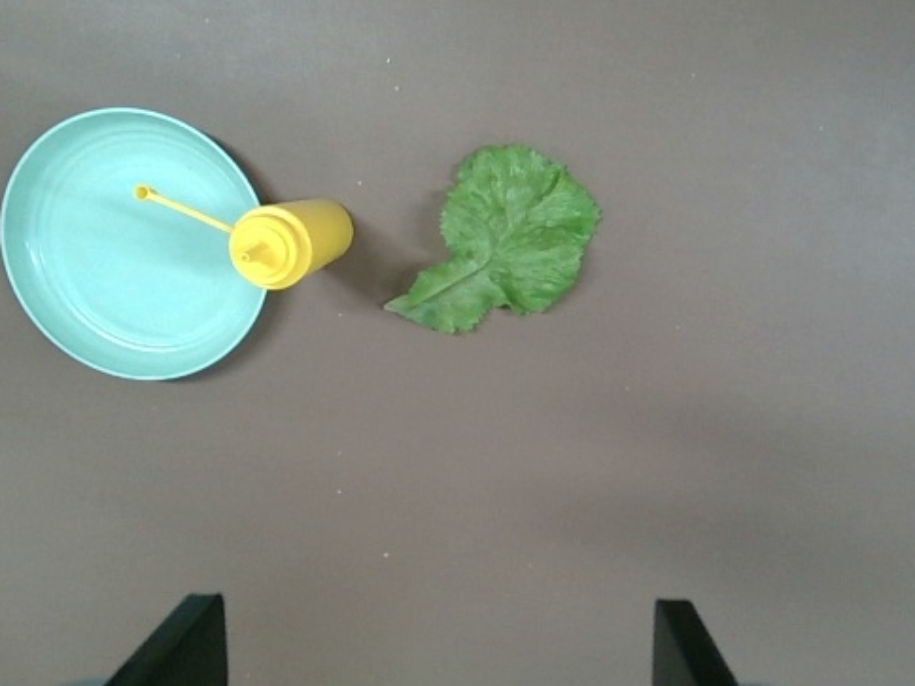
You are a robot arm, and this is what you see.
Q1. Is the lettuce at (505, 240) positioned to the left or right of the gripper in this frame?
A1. right

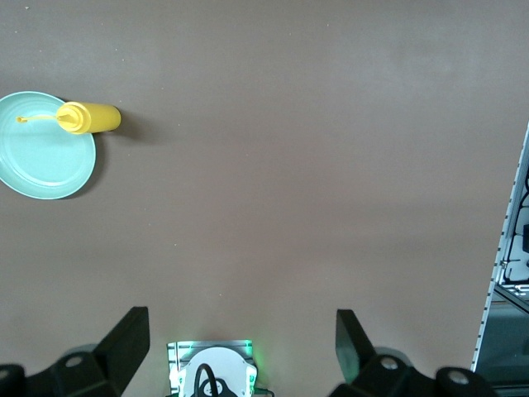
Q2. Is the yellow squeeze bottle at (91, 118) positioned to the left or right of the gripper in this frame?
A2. left

